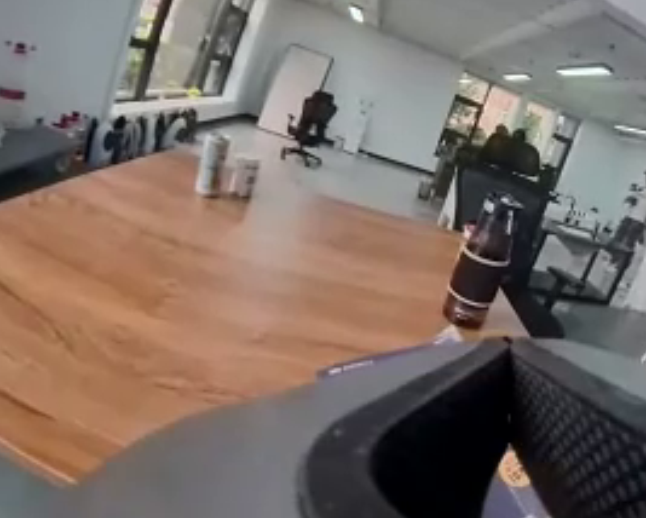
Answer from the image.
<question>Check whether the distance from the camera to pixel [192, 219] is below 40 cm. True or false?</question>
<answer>False</answer>
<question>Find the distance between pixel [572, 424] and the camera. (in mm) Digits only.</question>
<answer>70</answer>
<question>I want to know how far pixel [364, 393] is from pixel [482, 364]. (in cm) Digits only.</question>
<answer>3.3</answer>
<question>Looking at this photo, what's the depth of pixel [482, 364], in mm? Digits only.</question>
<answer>94</answer>
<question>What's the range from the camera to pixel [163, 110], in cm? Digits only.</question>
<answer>426.3</answer>
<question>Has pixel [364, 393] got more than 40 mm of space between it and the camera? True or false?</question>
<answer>True</answer>
